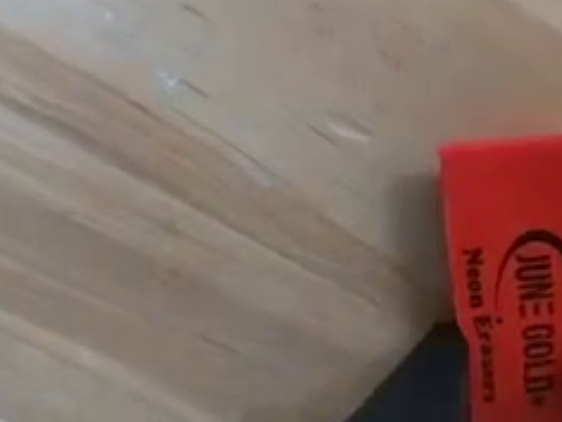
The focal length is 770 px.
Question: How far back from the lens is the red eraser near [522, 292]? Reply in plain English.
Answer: The depth is 3.4 in.

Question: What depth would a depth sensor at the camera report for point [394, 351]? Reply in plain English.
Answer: About 3.8 in from the camera.

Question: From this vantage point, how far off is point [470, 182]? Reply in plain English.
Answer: It's 3.3 in away.

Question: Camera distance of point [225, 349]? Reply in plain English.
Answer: Somewhere near 3.9 in.

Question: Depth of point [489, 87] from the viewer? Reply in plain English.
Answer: Somewhere near 3.3 in.

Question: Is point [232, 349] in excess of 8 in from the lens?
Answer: No

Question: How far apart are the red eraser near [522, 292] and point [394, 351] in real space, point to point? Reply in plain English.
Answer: Somewhere around 0.8 in.

